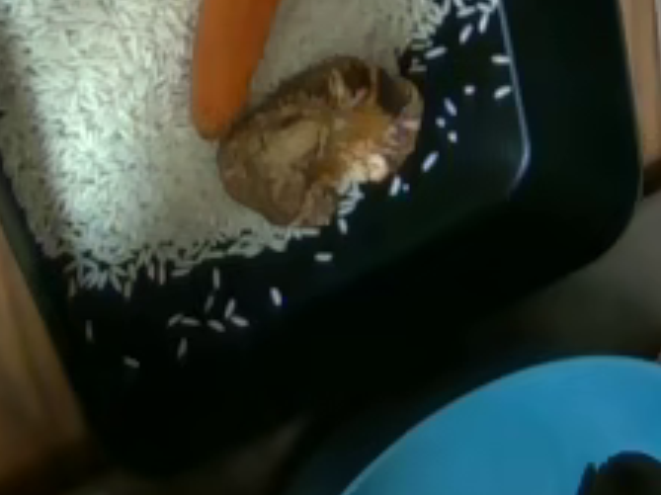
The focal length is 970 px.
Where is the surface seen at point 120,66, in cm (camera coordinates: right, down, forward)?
(-5.9, -5.1, 26.4)

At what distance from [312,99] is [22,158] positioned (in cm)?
8.4

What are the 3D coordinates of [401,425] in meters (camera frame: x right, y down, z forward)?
(0.021, 0.057, 0.328)

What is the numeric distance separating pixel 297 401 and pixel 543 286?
0.293 ft

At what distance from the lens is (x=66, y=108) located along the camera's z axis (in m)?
0.261

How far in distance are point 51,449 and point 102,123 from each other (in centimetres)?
10.9

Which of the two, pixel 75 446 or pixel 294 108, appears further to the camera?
pixel 75 446

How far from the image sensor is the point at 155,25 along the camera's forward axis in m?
0.265

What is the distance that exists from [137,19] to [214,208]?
6.5 centimetres

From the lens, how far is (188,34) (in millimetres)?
271

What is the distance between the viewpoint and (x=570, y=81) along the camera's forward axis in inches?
12.74

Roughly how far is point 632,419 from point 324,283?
0.141 m

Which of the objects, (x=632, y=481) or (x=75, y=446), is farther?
(x=75, y=446)

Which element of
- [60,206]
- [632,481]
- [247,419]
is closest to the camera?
[632,481]

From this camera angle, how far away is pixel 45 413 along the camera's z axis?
29.8cm

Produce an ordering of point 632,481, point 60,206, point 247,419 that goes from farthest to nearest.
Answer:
1. point 247,419
2. point 60,206
3. point 632,481

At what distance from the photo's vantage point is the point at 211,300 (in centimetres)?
30.8

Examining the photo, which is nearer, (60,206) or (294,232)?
(60,206)

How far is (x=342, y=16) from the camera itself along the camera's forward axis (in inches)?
11.52

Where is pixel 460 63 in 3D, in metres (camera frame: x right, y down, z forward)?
(0.040, -0.060, 0.322)

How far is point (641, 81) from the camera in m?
0.365

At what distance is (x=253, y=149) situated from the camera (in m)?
0.273

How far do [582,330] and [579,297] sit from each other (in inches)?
0.59
